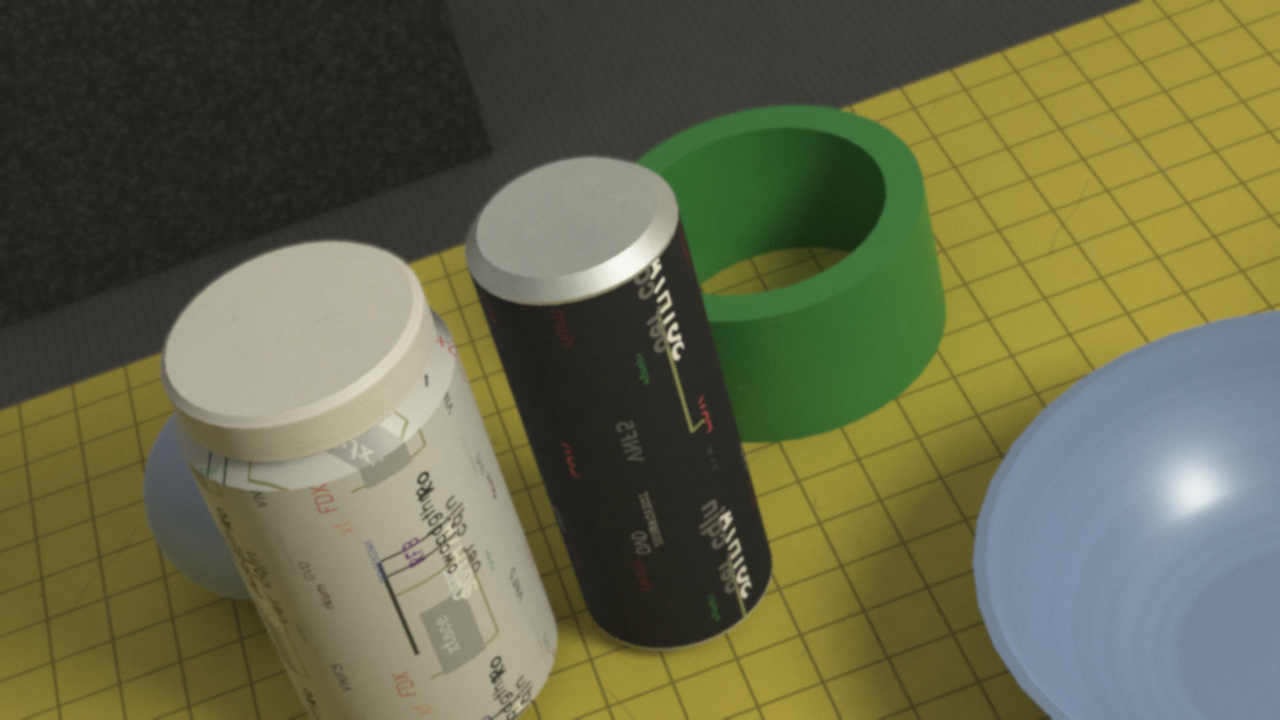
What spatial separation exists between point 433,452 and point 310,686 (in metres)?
0.086

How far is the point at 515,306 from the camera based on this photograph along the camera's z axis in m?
0.581

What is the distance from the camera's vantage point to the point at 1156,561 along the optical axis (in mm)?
637

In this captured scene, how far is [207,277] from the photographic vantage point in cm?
201.1

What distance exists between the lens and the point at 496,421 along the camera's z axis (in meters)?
0.746

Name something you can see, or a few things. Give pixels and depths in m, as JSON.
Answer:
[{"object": "can", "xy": [623, 399], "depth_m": 0.597}]

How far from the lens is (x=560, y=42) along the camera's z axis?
7.056ft

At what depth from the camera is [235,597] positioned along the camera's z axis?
692mm

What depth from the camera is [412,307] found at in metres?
0.585

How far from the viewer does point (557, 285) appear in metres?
0.575

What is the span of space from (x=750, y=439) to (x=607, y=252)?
0.492 ft

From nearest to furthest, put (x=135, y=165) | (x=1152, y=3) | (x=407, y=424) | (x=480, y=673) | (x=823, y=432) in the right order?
1. (x=407, y=424)
2. (x=480, y=673)
3. (x=823, y=432)
4. (x=1152, y=3)
5. (x=135, y=165)

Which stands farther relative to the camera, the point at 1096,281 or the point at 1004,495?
the point at 1096,281

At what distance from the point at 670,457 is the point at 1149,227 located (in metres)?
0.209

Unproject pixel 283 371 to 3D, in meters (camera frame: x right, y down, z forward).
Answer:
(-0.084, 0.003, 0.578)

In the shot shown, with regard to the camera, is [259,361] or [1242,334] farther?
[1242,334]

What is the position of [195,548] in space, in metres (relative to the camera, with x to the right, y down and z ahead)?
(-0.122, 0.052, 0.676)

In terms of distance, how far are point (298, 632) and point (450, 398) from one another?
7.6 centimetres
